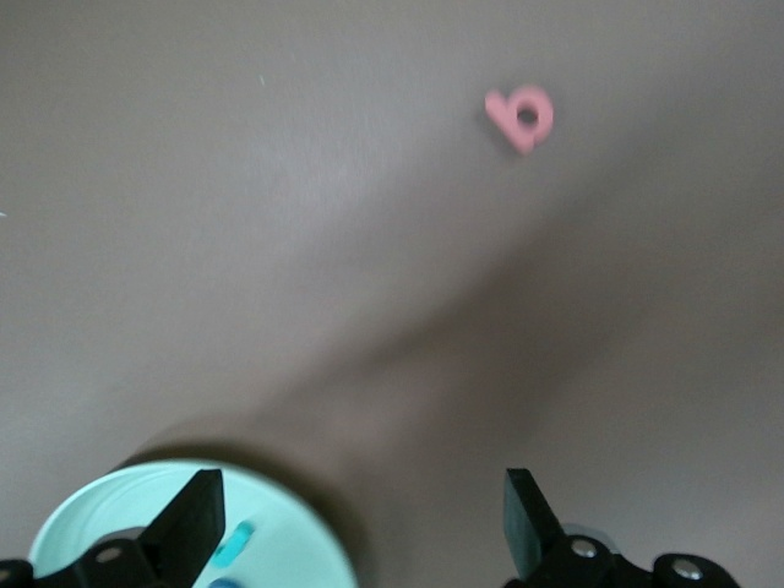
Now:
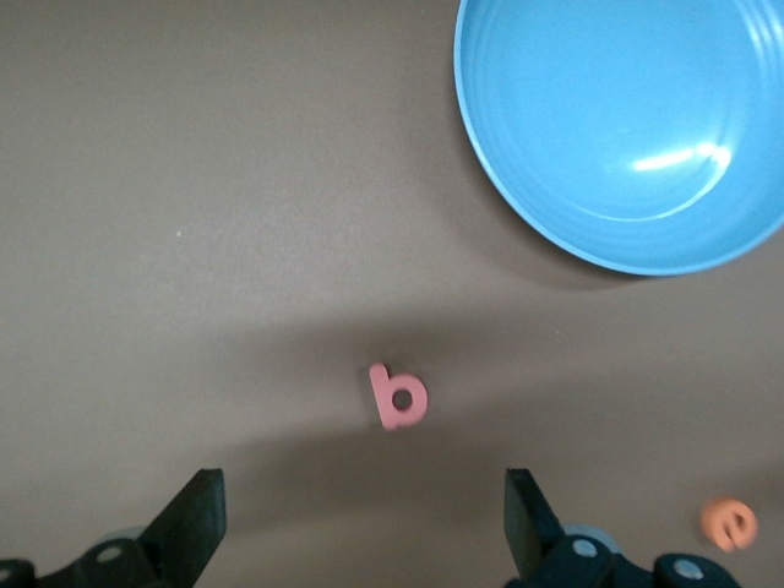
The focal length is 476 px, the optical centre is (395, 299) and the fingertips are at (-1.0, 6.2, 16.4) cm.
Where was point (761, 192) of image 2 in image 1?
out of view
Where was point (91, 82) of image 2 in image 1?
out of view
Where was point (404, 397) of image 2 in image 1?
[530, 112]
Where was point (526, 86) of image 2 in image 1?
out of view
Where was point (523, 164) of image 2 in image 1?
out of view
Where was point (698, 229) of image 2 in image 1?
out of view
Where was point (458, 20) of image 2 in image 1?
out of view
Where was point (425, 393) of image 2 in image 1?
[549, 100]
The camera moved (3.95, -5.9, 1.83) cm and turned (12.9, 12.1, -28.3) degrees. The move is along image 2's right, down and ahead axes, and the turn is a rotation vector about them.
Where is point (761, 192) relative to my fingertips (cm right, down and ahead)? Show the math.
Same point in image 1: out of view, so can't triangulate
Estimated depth ≈ 24.3 cm
Right of the camera ≈ 18.9 cm
Down from the camera ≈ -5.5 cm
Offset = (right, down, depth) - fingertips = (18.9, -5.5, 24.3) - (-1.0, 6.2, 16.4) = (19.9, -11.7, 7.9) cm
If I closed now, would that point be between the fingertips? no
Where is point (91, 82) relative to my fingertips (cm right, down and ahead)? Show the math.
Same point in image 1: out of view, so can't triangulate
Estimated depth ≈ 21.9 cm
Right of the camera ≈ -14.2 cm
Down from the camera ≈ -10.1 cm
Offset = (right, down, depth) - fingertips = (-14.2, -10.1, 21.9) - (-1.0, 6.2, 16.4) = (-13.2, -16.3, 5.5) cm
If I closed now, would that point be between the fingertips? no
